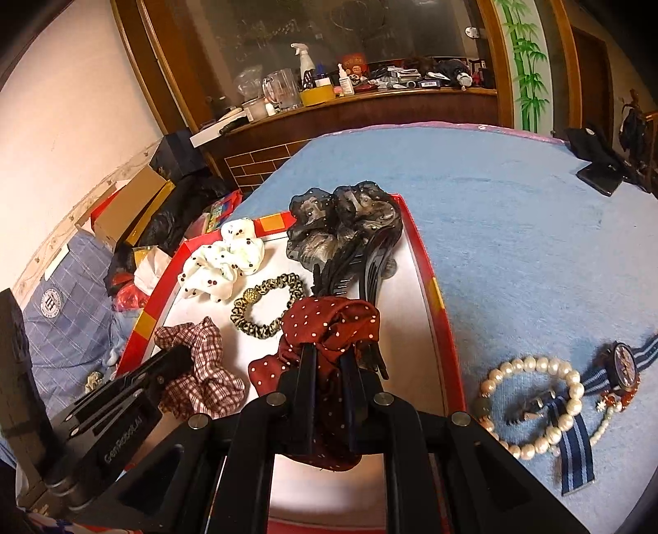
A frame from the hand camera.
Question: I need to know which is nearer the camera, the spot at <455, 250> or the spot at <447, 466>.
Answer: spot at <447, 466>

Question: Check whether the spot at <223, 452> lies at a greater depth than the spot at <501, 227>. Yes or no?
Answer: No.

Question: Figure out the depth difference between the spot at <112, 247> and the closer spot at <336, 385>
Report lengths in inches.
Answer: 24.8

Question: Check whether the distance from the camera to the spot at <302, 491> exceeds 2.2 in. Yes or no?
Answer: Yes.

